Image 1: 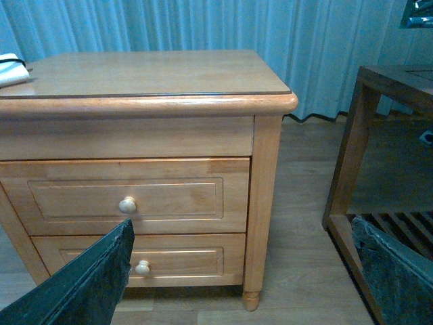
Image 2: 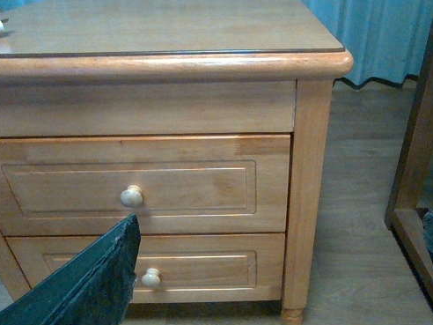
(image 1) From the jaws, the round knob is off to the left as seen in the photo.
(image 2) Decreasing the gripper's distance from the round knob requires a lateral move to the left.
